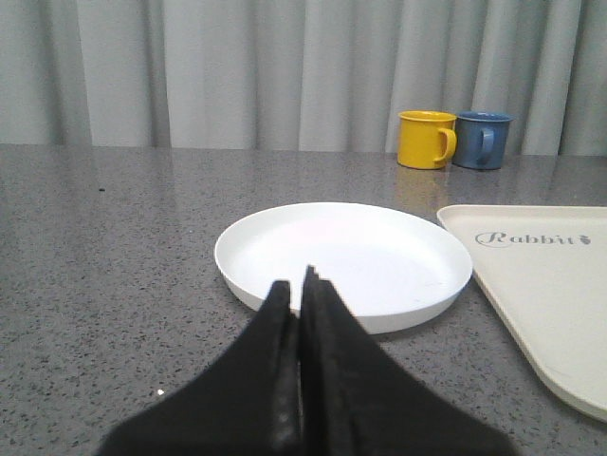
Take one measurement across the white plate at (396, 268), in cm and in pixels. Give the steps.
Actual size ≈ 17.8 cm
Opposite edges: (218, 238), (462, 287)
Size in pixels = √((462 - 218)² + (287 - 238)²) = 249 px
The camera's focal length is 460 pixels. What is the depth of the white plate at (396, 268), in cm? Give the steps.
Depth = focal length · actual size / size in pixels = 460 · 17.8 / 249 = 32.9 cm
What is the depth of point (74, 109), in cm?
72.1
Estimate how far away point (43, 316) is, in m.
0.29
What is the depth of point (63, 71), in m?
0.70
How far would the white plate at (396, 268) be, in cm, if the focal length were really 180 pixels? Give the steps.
Depth = focal length · actual size / size in pixels = 180 · 17.8 / 249 = 12.9 cm
